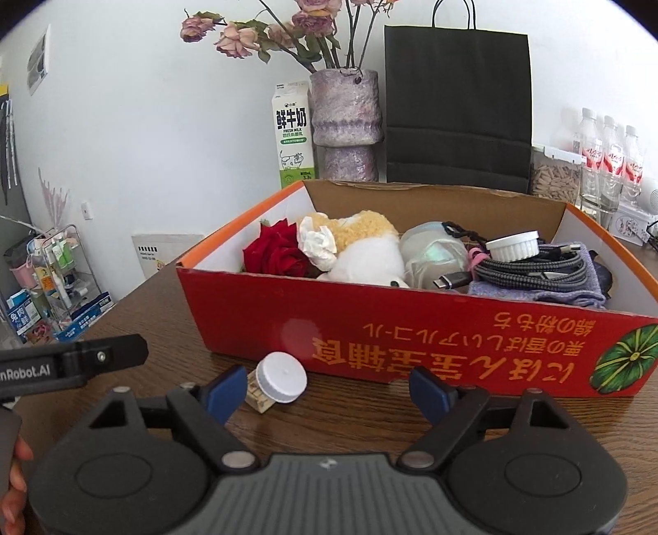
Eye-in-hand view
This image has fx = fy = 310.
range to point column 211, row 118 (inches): 26
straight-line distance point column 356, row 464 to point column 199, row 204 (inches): 36
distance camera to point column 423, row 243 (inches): 8
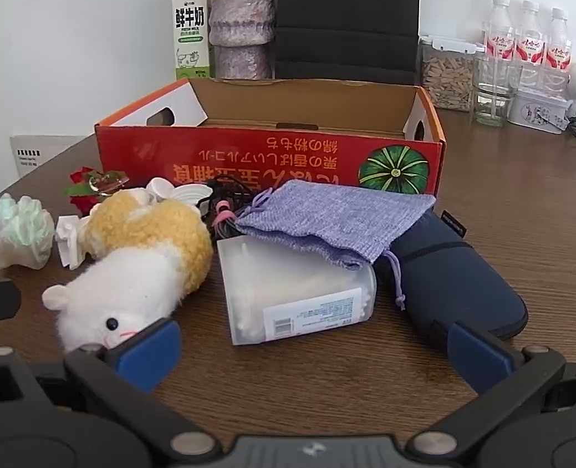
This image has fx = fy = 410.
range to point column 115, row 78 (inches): 37
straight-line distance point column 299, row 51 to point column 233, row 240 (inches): 22
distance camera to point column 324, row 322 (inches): 9
